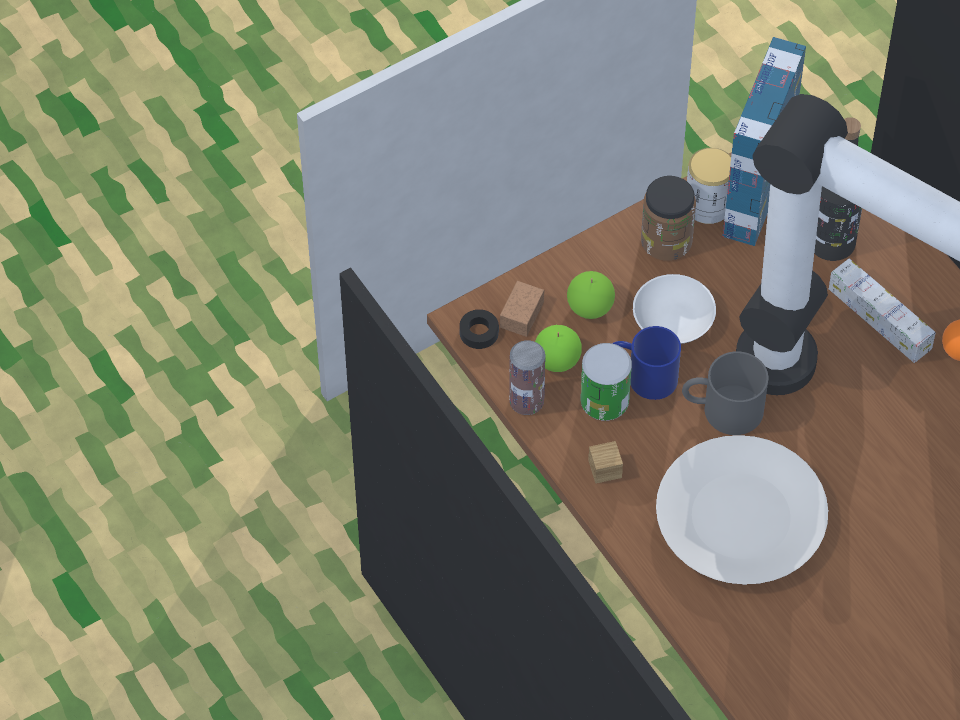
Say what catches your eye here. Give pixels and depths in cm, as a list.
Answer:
- can [709,183]: 474.1 cm

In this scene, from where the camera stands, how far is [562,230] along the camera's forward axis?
18.102 ft

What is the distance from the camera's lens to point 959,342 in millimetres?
4645

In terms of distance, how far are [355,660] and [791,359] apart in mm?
1036

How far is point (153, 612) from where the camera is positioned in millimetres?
5260

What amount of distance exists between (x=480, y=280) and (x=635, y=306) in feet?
2.652

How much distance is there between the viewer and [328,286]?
17.075 ft

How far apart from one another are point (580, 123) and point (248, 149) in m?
0.807

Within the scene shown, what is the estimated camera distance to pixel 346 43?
593.9 cm

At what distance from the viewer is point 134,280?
563.7 centimetres

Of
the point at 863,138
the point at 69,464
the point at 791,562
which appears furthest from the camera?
the point at 863,138

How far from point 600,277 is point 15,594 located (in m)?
1.266

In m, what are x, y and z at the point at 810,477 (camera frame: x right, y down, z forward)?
(0.493, 0.175, 4.552)

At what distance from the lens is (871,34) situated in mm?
5947

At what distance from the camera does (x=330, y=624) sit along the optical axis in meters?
5.247

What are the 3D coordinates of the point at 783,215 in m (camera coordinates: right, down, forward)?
(0.429, -0.204, 4.316)

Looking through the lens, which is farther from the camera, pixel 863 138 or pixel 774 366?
pixel 863 138

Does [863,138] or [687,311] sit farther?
[863,138]
